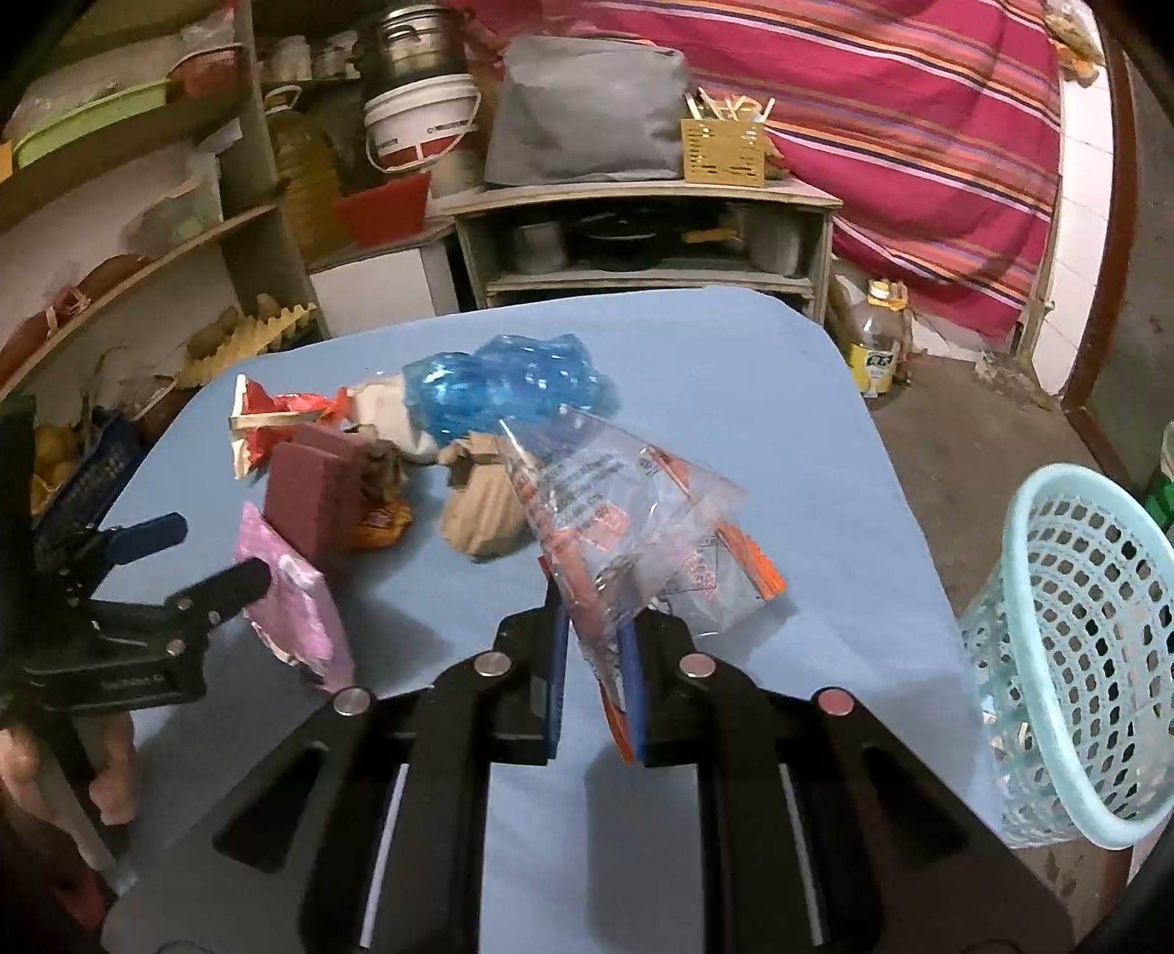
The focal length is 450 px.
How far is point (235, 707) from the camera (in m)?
0.153
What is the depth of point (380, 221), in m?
0.769
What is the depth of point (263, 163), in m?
0.596
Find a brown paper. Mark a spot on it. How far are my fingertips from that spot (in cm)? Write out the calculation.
Where the fingertips would meet: at (590, 593), depth ≈ 12.9 cm
Brown paper: at (483, 521), depth ≈ 20.2 cm
Ahead = object depth - fingertip depth = 20.2 - 12.9 = 7.3 cm
Right of the fingertips ≈ -4.8 cm
Down from the fingertips ≈ -1.2 cm
Total distance = √(ahead² + right² + down²) = √(7.3² + (-4.8)² + (-1.2)²) = 8.8 cm
